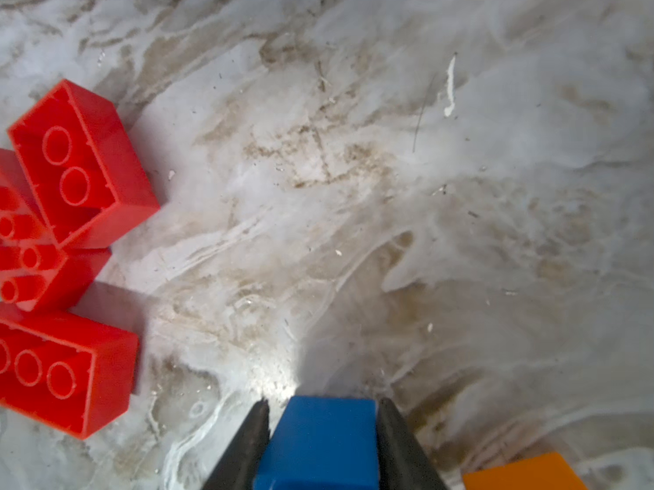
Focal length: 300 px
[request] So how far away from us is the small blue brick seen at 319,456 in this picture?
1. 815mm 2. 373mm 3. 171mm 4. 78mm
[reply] 4. 78mm
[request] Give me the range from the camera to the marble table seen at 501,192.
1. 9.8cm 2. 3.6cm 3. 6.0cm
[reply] 1. 9.8cm
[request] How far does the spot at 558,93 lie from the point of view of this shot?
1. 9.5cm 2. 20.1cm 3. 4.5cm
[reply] 1. 9.5cm
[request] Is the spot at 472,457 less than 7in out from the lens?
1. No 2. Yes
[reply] 2. Yes
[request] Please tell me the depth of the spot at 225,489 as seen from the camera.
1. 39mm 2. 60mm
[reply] 2. 60mm
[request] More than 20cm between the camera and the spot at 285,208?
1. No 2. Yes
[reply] 1. No
